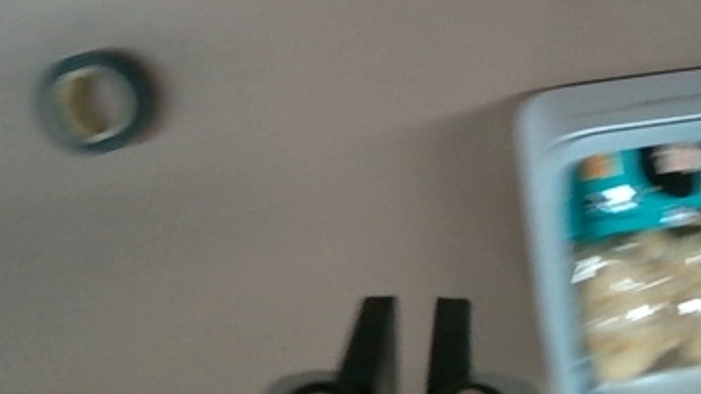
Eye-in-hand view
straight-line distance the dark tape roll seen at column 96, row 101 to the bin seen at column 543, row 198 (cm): 25.4
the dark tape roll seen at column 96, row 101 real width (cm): 6.8
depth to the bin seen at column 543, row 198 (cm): 30.0
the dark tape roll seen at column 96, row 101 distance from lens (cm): 40.8
